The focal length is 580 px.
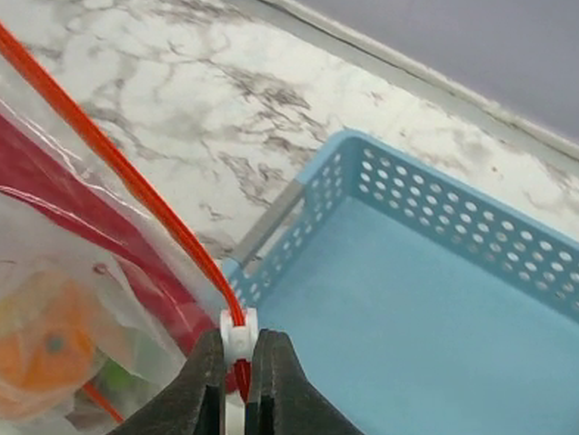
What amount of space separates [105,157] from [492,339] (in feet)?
1.29

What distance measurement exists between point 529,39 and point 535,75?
3.7 cm

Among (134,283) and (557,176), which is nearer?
(134,283)

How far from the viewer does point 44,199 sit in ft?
0.45

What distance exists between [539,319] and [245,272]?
0.24m

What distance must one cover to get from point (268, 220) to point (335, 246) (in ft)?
0.30

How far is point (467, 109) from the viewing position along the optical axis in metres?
0.58

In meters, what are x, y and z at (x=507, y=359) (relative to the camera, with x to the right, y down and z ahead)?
(0.169, 0.110, 0.445)

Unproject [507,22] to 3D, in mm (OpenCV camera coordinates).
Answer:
(187, -166, 517)

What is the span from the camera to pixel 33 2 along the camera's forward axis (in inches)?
27.26

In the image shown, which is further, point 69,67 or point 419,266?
point 69,67

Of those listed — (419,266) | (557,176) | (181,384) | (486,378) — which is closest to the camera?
(181,384)

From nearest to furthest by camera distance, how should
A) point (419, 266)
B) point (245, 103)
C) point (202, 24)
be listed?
point (419, 266) → point (245, 103) → point (202, 24)

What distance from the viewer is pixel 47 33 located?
664mm

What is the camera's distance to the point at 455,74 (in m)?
0.59

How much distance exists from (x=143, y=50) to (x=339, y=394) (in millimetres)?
424

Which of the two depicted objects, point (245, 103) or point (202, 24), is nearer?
point (245, 103)

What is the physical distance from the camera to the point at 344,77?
1.985 ft

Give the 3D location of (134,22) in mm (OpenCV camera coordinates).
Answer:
(-174, -216, 663)

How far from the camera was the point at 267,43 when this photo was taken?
2.085 feet

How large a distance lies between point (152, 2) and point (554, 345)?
55.1 centimetres

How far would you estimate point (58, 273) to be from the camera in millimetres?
161

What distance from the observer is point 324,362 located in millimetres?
451
